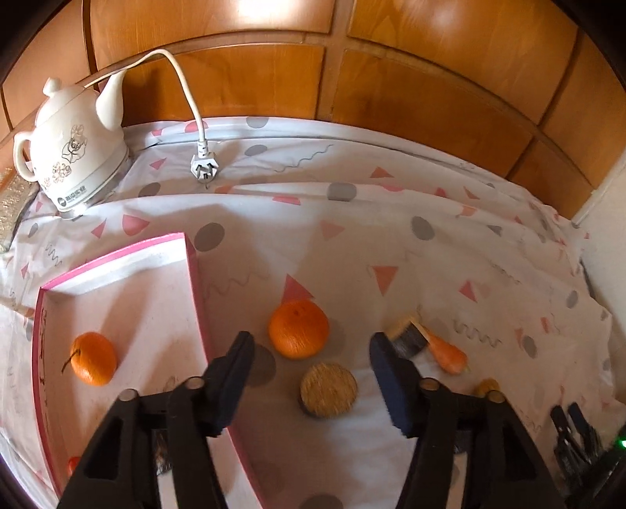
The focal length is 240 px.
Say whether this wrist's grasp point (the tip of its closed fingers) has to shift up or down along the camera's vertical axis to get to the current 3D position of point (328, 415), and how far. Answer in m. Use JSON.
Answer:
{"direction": "down", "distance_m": 0.047}

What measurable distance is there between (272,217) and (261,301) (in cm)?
7.9

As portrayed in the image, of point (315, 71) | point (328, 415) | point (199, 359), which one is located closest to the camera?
point (328, 415)

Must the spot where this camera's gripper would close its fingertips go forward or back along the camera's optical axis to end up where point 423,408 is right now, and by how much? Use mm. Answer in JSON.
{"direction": "back", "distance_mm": 67}

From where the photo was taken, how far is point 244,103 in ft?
0.875

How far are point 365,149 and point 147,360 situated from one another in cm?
33.1

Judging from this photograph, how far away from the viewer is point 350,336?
6.82 inches

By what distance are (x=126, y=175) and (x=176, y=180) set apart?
10.1cm

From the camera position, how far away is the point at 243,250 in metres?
0.196

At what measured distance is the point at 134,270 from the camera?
0.166 metres

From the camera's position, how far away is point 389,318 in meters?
0.186

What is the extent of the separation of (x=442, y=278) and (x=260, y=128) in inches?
11.34

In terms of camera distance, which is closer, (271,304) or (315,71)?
(271,304)

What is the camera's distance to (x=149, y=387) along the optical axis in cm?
12.7

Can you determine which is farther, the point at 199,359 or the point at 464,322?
the point at 464,322

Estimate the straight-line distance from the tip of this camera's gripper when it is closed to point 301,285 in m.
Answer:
0.064

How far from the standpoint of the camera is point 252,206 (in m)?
0.211

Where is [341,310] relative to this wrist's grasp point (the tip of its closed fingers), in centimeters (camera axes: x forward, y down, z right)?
(5.3, -0.5, 2.4)

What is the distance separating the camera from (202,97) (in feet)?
0.813

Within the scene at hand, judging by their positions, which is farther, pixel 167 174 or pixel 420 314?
pixel 167 174

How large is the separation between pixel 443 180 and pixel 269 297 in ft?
0.956

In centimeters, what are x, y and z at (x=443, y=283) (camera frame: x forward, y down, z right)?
(21.2, 1.1, 13.1)

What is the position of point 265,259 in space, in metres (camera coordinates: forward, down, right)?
(0.195, -0.010, -0.037)

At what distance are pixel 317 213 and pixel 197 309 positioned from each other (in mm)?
137

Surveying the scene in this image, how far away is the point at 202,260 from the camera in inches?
7.33

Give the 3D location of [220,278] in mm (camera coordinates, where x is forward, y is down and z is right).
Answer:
(181, 5, -71)

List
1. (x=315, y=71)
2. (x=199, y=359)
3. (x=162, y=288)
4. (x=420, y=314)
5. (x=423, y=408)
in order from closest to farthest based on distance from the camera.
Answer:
(x=423, y=408) < (x=199, y=359) < (x=162, y=288) < (x=420, y=314) < (x=315, y=71)
